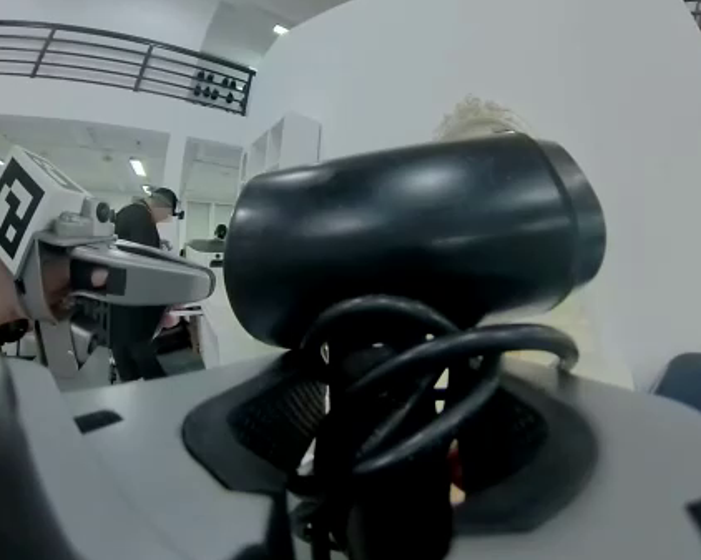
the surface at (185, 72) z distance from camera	257.4 cm
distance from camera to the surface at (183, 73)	254.7 cm
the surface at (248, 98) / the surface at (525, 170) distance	407.0 cm
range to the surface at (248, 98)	290.6 cm
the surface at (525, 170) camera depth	7.2 cm
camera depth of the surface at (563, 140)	46.9 cm
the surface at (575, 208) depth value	6.8 cm
